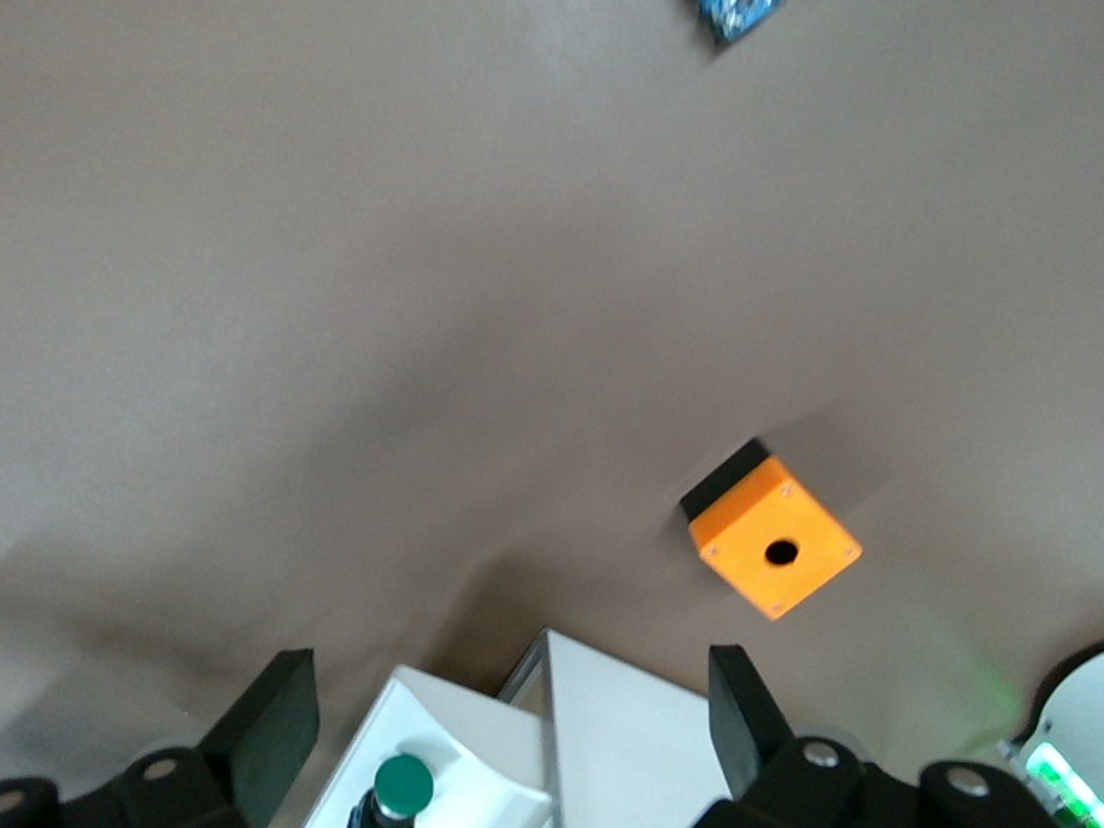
For the orange box, the width is 0.099 m.
Along the camera's viewing axis, the green button is 0.378 m out.
The picture puts the orange box at a depth of 0.406 m.
